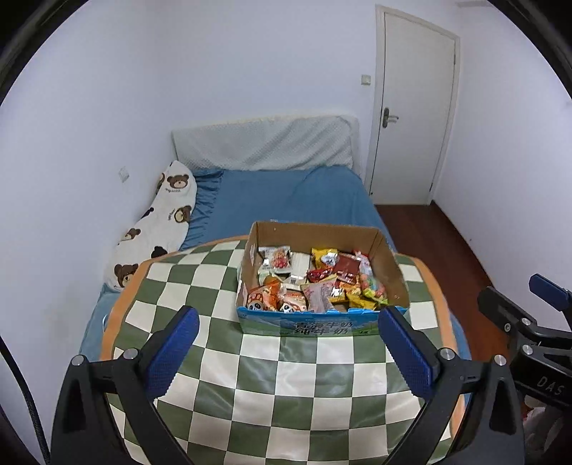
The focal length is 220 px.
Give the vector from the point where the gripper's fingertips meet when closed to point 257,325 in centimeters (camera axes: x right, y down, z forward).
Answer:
(-5.3, 12.3, 25.9)

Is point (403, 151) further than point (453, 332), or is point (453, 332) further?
point (403, 151)

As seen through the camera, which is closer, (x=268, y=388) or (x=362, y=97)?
(x=268, y=388)

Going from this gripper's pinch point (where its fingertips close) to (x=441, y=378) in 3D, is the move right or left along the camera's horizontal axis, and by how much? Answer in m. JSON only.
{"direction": "right", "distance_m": 0.055}

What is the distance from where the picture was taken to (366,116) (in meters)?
1.554

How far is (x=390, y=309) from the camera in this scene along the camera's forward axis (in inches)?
3.85

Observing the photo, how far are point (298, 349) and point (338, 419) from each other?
0.175 metres

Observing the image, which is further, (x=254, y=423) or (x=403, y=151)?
(x=403, y=151)

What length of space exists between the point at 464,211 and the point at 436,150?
68.8 centimetres

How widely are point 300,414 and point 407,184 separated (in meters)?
2.316

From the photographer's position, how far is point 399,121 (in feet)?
5.093

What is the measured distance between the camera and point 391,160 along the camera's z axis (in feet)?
6.009

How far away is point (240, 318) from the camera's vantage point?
0.372 metres

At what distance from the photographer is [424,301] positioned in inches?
18.54

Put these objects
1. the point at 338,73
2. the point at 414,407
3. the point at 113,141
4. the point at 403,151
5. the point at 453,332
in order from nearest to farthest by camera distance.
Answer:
the point at 414,407 < the point at 453,332 < the point at 113,141 < the point at 338,73 < the point at 403,151

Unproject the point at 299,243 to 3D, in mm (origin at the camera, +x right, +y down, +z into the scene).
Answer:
(34, 3, 568)

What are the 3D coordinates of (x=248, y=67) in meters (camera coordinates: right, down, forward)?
(-0.285, -1.328, 1.255)

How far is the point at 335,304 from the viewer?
1.576 feet

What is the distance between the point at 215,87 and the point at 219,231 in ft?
3.858

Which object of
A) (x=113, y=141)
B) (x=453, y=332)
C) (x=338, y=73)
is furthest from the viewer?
(x=338, y=73)

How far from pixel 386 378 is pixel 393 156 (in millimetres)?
1995

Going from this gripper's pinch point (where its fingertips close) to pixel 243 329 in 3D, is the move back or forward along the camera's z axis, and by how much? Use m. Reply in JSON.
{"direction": "forward", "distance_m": 0.275}

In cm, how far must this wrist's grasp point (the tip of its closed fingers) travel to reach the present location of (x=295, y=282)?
37.4

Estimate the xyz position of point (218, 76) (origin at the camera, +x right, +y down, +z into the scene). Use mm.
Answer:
(-525, -1284, 1272)

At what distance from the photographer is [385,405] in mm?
316

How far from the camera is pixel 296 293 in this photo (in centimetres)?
49.5

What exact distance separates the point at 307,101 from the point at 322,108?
0.442 ft
